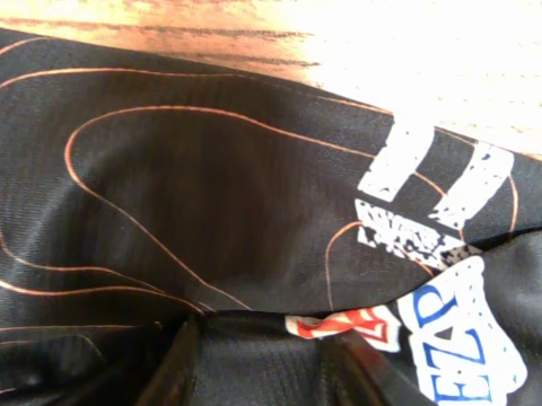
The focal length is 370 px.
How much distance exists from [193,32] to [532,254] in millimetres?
99

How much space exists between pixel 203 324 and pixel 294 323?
0.080 ft

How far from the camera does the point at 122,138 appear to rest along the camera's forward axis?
3.42 inches

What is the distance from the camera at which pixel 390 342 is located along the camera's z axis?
0.323 feet

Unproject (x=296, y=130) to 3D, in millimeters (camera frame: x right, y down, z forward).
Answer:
(6, -17, 88)

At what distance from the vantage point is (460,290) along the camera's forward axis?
0.315 ft

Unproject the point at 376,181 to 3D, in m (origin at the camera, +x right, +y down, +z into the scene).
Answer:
(0.026, -0.005, 0.091)

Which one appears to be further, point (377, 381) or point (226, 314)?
point (226, 314)

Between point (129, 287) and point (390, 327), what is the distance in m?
0.070

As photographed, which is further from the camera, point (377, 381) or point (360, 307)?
point (360, 307)

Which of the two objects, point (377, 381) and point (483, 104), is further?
point (483, 104)

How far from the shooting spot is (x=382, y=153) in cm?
8.9

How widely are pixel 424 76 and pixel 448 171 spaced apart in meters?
0.024

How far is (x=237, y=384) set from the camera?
9.7cm

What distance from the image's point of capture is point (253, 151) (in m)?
0.090

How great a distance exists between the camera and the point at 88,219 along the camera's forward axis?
0.297 feet

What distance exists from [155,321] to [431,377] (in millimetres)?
76

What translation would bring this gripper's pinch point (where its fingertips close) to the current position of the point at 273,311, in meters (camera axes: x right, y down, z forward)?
(0.004, -0.005, 0.004)

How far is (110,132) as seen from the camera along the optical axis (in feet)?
0.283

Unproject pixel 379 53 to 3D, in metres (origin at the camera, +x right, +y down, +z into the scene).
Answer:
(0.025, -0.034, 0.084)

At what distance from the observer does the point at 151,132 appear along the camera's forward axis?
8.8 cm

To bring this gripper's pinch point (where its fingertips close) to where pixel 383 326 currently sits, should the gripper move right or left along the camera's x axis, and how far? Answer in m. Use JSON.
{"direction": "right", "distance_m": 0.033}

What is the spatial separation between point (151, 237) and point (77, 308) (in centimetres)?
2.9

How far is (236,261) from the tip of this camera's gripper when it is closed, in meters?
0.020

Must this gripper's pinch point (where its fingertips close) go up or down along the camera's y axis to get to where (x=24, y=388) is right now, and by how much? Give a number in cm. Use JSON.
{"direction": "down", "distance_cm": 1.9}
